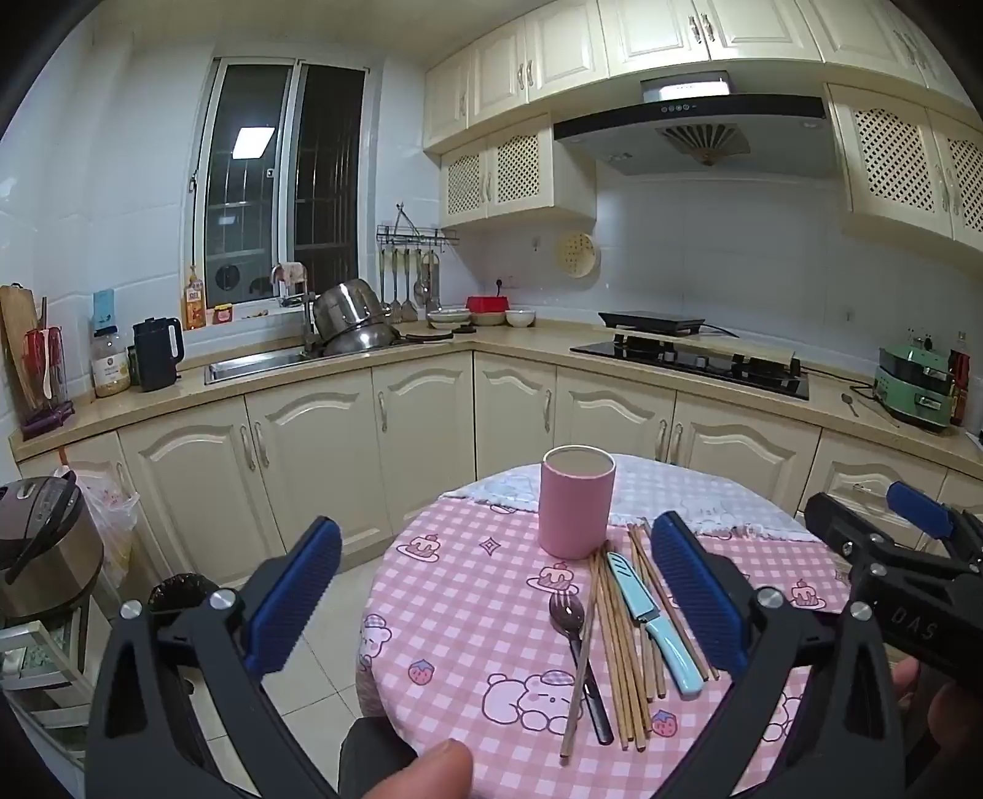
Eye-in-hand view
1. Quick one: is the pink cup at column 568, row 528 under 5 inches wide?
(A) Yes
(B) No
A
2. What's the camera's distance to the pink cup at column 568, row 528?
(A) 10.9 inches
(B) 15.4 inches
B
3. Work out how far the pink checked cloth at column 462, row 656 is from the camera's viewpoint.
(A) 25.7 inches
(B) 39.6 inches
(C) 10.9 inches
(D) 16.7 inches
C
